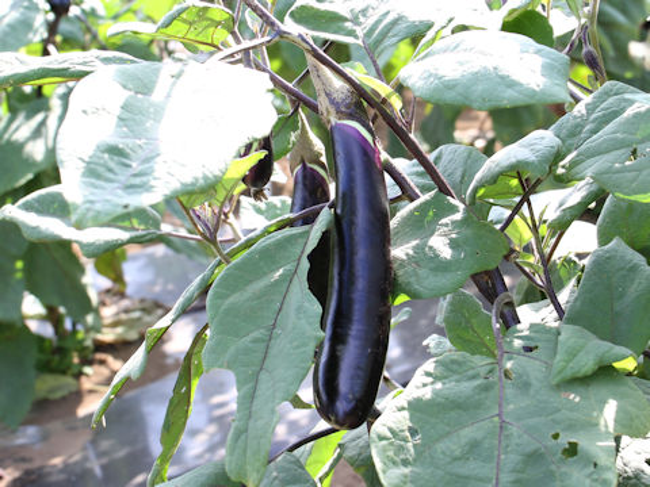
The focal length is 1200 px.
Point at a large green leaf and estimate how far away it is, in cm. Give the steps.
Location: (155, 134)
Edge pixels: (62, 172), (268, 85)
Apparent size = √((268 - 62)² + (172 - 85)²) = 224 px
Real size ≈ 13.8 cm
Depth = focal length · real size / apparent size = 1200 · 13.8 / 224 = 73.9 cm
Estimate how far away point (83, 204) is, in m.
0.69
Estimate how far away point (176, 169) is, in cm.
71.6
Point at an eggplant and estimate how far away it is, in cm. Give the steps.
Location: (355, 283)
Edge pixels: (350, 426), (360, 126)
Apparent size = √((360 - 350)² + (426 - 126)²) = 300 px
Real size ≈ 21.9 cm
Depth = focal length · real size / apparent size = 1200 · 21.9 / 300 = 87.6 cm
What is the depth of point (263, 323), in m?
0.89
